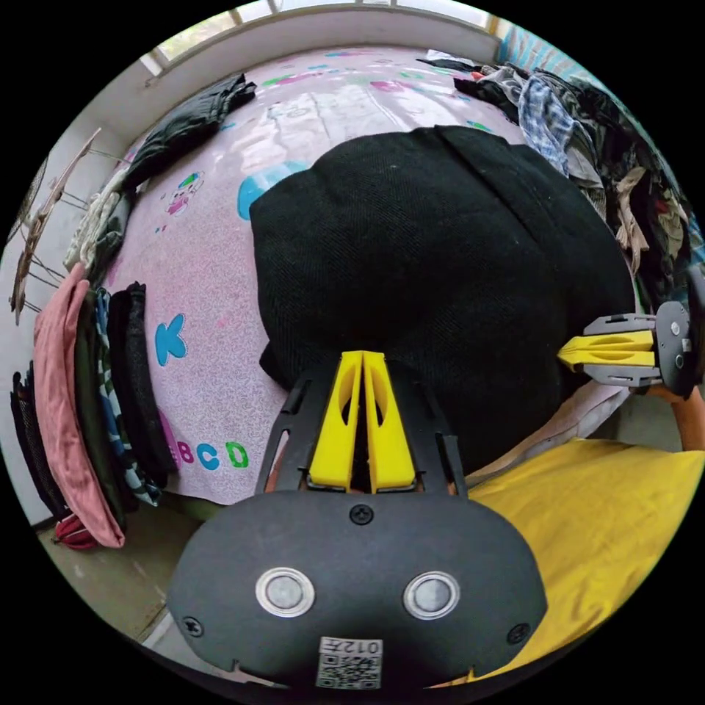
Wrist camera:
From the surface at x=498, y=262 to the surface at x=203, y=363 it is 0.41 m.
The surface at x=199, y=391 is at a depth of 0.28 m.
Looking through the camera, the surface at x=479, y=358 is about 0.16 m away.
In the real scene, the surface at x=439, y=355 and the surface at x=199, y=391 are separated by 0.35 m, point to point.
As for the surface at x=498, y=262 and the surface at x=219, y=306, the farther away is the surface at x=219, y=306.
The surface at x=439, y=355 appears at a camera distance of 0.17 m.
